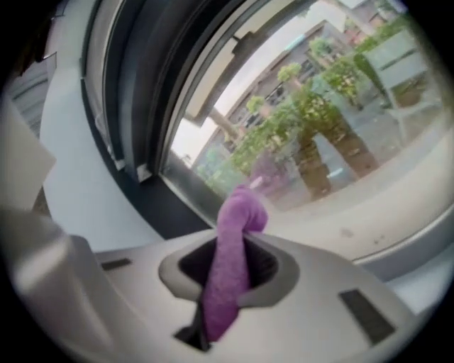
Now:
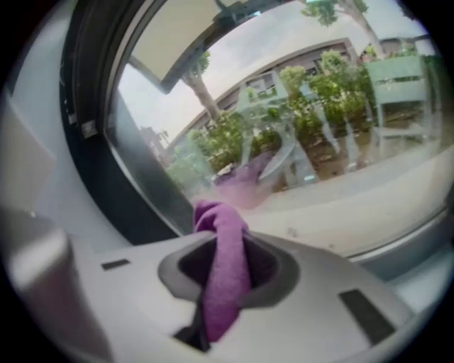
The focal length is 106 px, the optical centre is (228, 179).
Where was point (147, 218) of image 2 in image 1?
hidden
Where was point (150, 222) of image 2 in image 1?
hidden
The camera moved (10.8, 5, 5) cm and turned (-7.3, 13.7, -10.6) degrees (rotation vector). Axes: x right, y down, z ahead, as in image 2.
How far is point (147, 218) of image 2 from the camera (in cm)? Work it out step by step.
Same point in image 1: hidden, so can't triangulate
Depth ≈ 27.3 cm
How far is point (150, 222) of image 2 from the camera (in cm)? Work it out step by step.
Same point in image 1: hidden, so can't triangulate
Depth ≈ 27.9 cm
